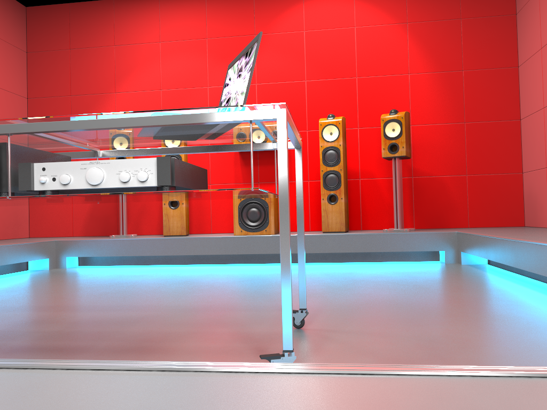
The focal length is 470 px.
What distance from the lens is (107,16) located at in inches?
197

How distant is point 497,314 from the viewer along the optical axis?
73.2 inches

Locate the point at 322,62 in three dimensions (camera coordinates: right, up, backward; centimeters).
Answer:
(48, 141, -469)

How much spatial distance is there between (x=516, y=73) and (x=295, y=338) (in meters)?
4.00

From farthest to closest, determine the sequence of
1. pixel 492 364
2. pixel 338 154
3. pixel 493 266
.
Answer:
pixel 338 154 → pixel 493 266 → pixel 492 364

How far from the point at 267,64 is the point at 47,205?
9.05 ft

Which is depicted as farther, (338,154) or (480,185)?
(480,185)

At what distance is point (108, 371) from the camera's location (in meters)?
0.49

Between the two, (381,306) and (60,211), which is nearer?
(381,306)

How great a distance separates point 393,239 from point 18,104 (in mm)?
4036

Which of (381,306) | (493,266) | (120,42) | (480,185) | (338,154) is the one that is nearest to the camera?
(381,306)

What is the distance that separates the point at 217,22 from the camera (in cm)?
484

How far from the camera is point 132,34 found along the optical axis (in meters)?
4.96

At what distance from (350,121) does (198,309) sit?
303cm

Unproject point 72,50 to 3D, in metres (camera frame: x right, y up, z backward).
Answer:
(-2.14, 1.64, -5.05)

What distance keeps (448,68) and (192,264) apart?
304cm

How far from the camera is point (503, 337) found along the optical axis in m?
1.52

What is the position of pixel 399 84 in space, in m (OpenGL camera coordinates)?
(1.22, 1.17, -4.59)

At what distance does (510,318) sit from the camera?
5.83 ft

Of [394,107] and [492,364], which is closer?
[492,364]

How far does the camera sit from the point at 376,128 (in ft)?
15.1

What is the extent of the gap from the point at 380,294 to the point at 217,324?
3.13 feet

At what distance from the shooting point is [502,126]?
14.6 feet
